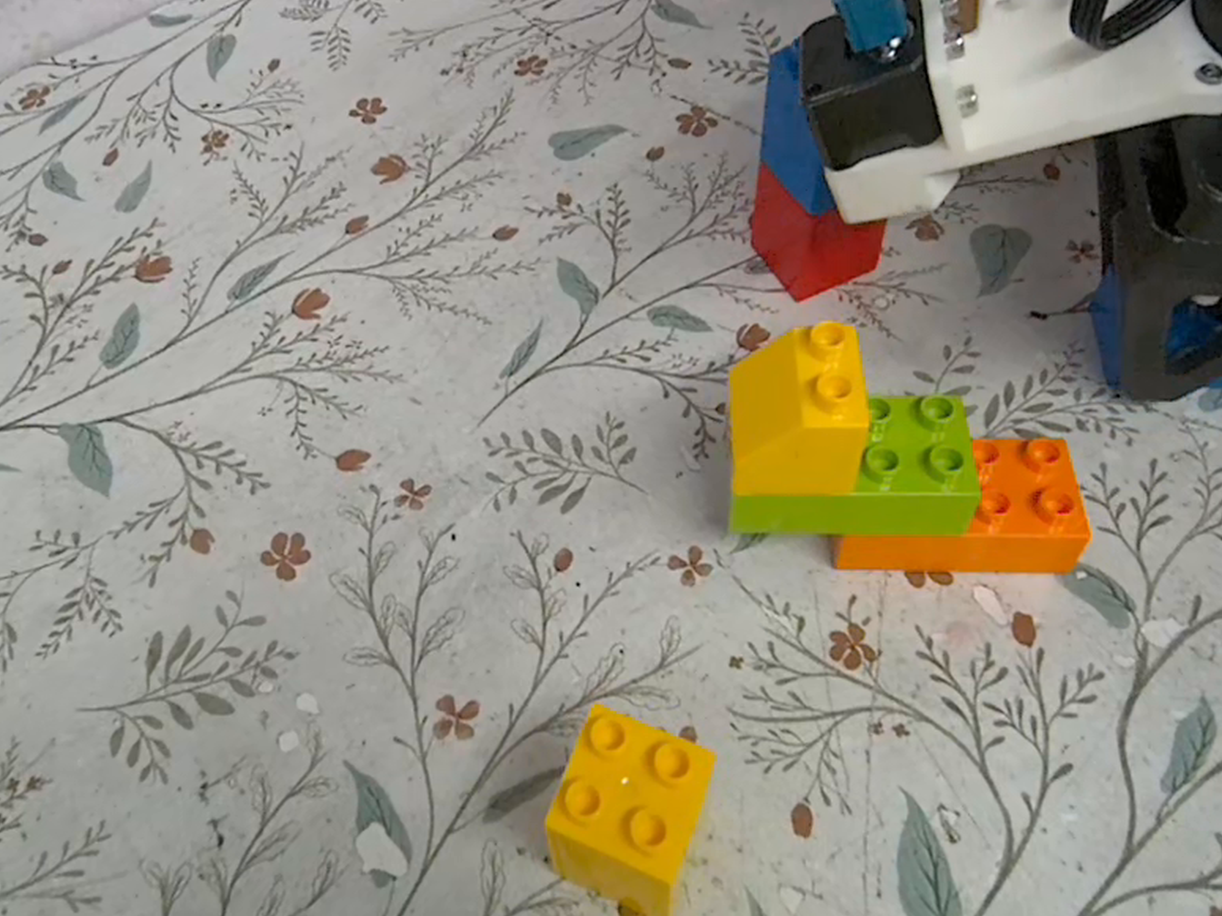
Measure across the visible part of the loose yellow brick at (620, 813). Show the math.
Real size: about 3.2 cm
Edges: (556, 792), (692, 837)
Size in pixels = sqrt((692 - 556)^2 + (837 - 792)^2) = 143 px
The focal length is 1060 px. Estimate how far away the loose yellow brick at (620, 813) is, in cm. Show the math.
Distance from the camera = focal length * real size / size in pixels = 1060 * 3.2 / 143 = 23.7 cm
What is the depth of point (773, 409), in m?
0.290
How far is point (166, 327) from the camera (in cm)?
41.1
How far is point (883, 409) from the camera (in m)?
0.294
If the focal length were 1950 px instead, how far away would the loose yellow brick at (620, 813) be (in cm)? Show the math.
Distance from the camera = focal length * real size / size in pixels = 1950 * 3.2 / 143 = 43.6 cm
